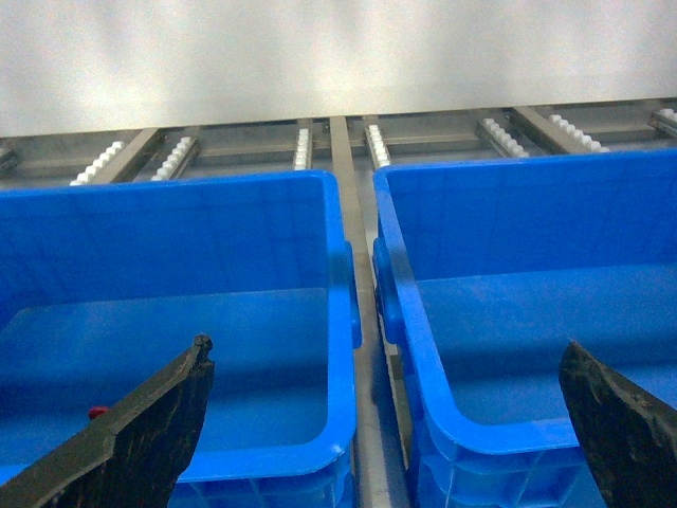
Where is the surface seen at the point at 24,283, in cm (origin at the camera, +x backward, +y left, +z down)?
(-51.1, 38.2, 1.6)

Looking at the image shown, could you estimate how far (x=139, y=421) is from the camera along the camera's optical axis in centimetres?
7.3

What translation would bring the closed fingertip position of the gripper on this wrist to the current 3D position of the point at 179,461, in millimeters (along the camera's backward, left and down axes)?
(14, 43, 16)

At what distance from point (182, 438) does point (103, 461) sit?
0.02m

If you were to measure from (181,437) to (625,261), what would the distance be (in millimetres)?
604

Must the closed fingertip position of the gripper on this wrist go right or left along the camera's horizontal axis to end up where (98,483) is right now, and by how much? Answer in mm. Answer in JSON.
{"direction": "left", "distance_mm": 45}

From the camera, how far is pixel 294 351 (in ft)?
1.52

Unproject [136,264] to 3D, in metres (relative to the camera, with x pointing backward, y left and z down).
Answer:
(-0.500, 0.243, -0.006)

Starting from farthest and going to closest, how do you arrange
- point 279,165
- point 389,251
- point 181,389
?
point 279,165
point 389,251
point 181,389

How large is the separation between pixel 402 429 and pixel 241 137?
845 mm

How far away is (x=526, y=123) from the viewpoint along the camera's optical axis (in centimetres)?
95.3

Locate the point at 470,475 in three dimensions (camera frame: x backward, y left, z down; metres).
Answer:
(-0.239, -0.069, 0.115)

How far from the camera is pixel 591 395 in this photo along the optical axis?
89mm

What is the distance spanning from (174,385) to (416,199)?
411 millimetres

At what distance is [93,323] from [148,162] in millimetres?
543

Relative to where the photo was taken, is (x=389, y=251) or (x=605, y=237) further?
(x=605, y=237)

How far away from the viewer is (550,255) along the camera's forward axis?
532 mm

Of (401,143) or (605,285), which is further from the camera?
(401,143)

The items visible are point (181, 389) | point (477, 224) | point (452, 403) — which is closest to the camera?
point (181, 389)

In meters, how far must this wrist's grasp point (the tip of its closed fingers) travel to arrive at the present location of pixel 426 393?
0.14

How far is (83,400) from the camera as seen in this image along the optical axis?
435 mm

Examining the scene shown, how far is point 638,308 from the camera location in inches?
19.55

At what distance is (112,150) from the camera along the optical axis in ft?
3.15

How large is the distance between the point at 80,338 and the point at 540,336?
1.704 feet

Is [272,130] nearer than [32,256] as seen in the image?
No

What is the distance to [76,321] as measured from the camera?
512mm

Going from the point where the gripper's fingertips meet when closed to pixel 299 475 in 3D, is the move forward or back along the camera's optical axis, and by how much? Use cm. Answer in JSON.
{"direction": "forward", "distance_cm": 11.3}
